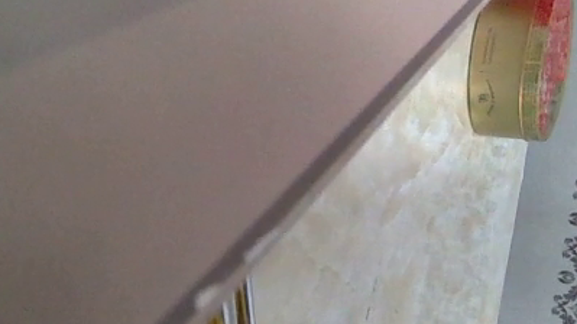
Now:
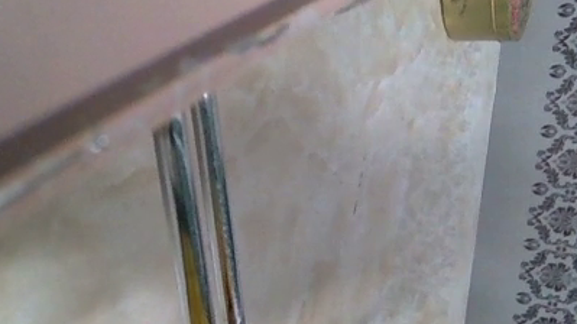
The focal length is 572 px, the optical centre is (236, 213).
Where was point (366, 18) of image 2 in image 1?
[388, 127]
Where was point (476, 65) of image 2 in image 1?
[503, 156]
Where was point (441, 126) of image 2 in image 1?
[464, 220]
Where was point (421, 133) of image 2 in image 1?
[442, 230]
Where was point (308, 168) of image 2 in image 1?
[320, 281]
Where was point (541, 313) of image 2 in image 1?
out of view
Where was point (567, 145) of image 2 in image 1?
out of view
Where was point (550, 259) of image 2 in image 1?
out of view
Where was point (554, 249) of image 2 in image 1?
out of view
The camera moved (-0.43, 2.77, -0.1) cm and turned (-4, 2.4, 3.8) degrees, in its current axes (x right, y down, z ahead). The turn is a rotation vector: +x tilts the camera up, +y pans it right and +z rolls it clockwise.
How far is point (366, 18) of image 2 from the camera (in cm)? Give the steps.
In image 1: (388, 127)
Lens distortion: small
Corrected for the turn = (388, 127) rotated by (4, -2.4, -3.8) degrees = (357, 78)
Disparity in y = 78 - 18 = 60 px
Pixels from centre = 78 - 213 = -135 px
Depth = (focal length * move down - pixels from centre * move ahead) / disparity = (572 * 2.77 - (-135) * (-0.1)) / 60 = (1584.44 - 13.5) / 60 = 1570.94 / 60 = 26.2 cm
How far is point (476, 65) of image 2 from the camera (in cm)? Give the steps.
In image 1: (503, 156)
Lens distortion: small
Corrected for the turn = (503, 156) rotated by (4, -2.4, -3.8) degrees = (471, 100)
Disparity in y = 100 - 65 = 35 px
Pixels from centre = 100 - 213 = -113 px
Depth = (focal length * move down - pixels from centre * move ahead) / disparity = (572 * 2.77 - (-113) * (-0.1)) / 35 = (1584.44 - 11.3) / 35 = 1573.14 / 35 = 44.9 cm
